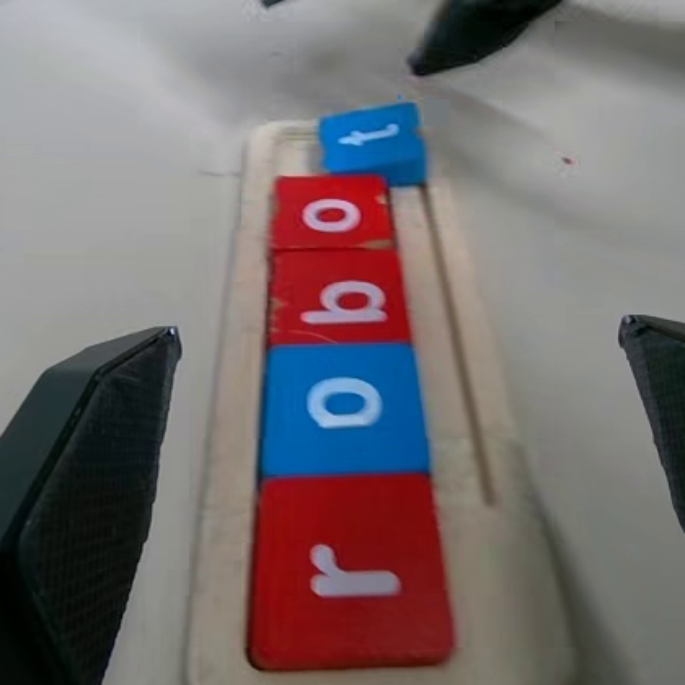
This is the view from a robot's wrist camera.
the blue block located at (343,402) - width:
3.2 centimeters
